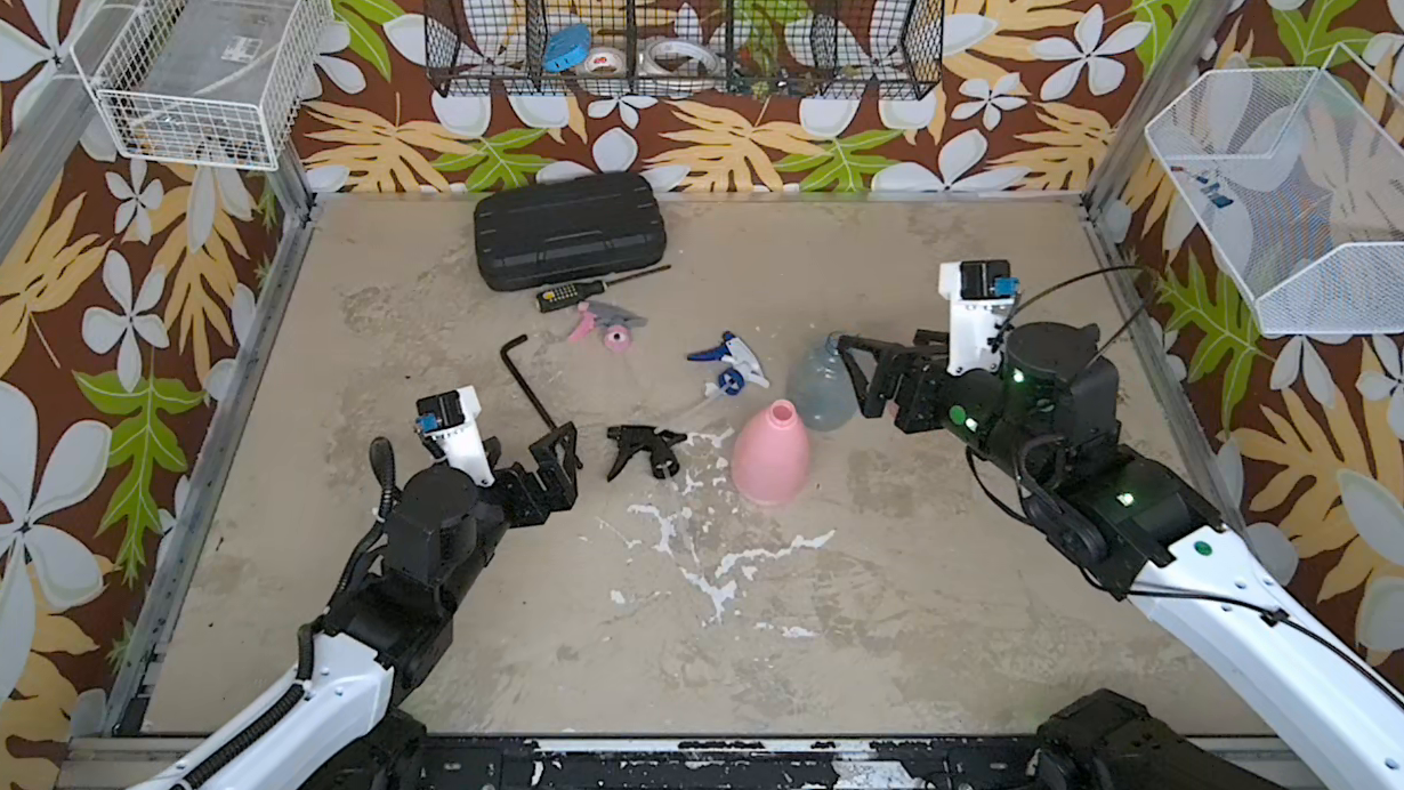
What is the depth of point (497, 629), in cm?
86.9
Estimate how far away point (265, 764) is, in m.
0.50
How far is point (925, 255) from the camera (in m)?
1.18
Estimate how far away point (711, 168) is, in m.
1.24
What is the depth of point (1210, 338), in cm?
102.7
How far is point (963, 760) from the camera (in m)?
0.77
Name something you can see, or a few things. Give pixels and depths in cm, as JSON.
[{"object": "pink grey spray nozzle", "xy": [616, 324], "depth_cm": 106.9}, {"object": "white tape roll", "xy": [682, 55], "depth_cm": 100.5}, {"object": "black plastic tool case", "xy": [580, 227], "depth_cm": 111.4}, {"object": "black yellow screwdriver", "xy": [567, 295], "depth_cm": 109.7}, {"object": "blue tape roll", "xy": [563, 46], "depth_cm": 98.9}]
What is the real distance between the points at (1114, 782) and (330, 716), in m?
0.57
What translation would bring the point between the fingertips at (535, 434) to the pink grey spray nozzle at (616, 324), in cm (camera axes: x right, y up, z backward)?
7.1, 9.9, -22.5
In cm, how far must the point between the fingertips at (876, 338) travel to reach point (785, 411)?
14.1
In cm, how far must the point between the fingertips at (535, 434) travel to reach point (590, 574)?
18.1
